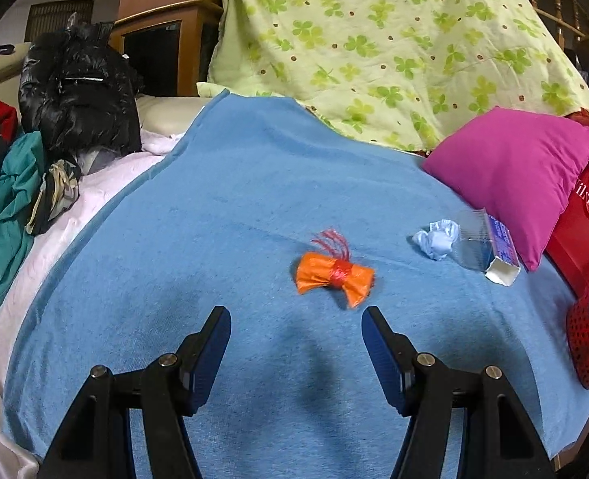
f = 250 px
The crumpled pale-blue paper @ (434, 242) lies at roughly 25.7 centimetres from the camera.
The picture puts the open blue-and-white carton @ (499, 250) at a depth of 23.8 centimetres.
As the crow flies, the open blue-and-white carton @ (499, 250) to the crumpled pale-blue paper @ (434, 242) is 10.1 centimetres.
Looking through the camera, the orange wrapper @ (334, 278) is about 21.3 centimetres away.
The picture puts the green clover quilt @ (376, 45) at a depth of 69.3 centimetres.
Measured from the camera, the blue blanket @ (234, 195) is 33.2 centimetres away.
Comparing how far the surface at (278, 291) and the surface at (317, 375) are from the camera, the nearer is the surface at (317, 375).
